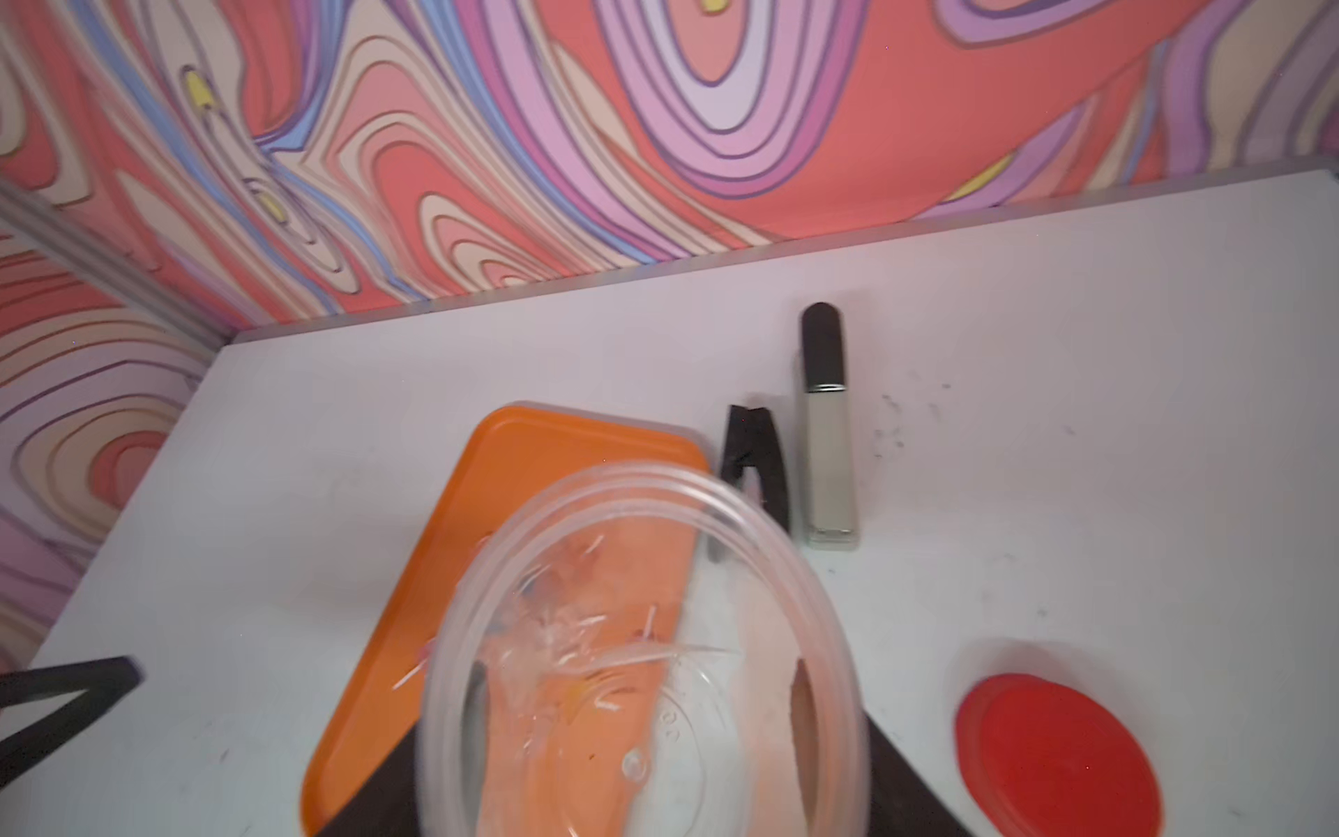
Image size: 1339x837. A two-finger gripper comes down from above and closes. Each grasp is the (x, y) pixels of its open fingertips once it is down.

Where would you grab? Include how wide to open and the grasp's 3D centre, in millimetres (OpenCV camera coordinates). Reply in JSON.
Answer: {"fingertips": [[787, 430], [865, 426]], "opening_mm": 51, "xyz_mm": [124, 7, 325]}

